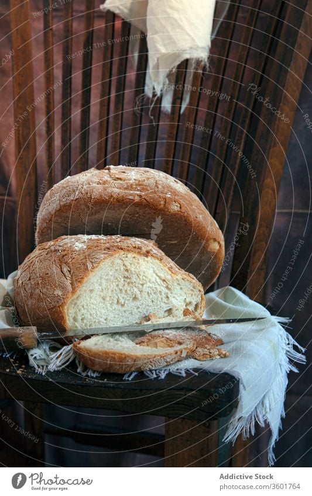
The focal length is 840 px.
Q1. What's the length of the vector from the knife blade at (x=141, y=327) to the wooden chair leg at (x=34, y=434)?
Options: 53.5 cm | 87.0 cm
A1. 53.5 cm

Q2. Tell me which of the knife blade at (x=141, y=327) and the chair backrest slat at (x=105, y=91) sits nearer to the lens.
Options: the knife blade | the chair backrest slat
A2. the knife blade

Q3. Distance of the wooden chair leg at (x=34, y=434) from the lens?
Options: 132.2 cm | 253.5 cm
A3. 132.2 cm

